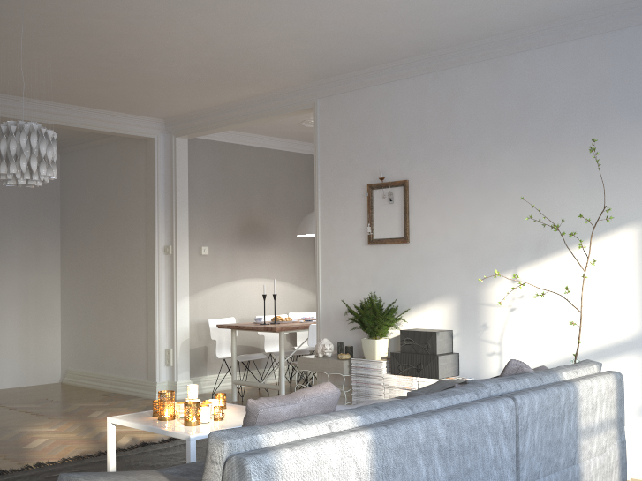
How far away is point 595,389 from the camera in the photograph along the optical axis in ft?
12.5

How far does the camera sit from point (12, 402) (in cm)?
772

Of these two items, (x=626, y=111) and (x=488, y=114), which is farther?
(x=488, y=114)

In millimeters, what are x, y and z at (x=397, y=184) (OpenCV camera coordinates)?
(574, -415, 5844)

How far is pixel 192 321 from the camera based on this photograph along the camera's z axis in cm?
814

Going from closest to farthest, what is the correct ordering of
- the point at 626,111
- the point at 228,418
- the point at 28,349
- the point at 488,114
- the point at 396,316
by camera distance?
the point at 228,418
the point at 626,111
the point at 488,114
the point at 396,316
the point at 28,349

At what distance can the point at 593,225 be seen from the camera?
15.7 ft

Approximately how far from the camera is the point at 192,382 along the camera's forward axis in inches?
311

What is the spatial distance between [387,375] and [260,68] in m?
2.48

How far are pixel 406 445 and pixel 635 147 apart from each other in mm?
2738

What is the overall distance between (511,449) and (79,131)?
6578mm

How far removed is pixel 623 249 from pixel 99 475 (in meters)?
3.26

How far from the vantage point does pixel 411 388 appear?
17.7ft

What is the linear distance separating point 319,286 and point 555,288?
211cm

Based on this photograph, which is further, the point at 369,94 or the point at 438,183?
the point at 369,94

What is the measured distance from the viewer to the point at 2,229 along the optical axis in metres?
8.77

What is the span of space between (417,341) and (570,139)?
1707 mm

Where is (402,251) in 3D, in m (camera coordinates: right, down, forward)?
(0.61, 0.09, 5.82)

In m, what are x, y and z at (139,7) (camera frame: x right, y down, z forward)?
(-1.06, -1.35, 4.60)

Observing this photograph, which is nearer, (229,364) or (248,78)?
(248,78)

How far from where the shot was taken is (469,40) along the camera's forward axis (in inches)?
208

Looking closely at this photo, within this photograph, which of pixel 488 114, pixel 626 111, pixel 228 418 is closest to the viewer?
pixel 228 418

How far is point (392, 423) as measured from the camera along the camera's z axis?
9.03ft
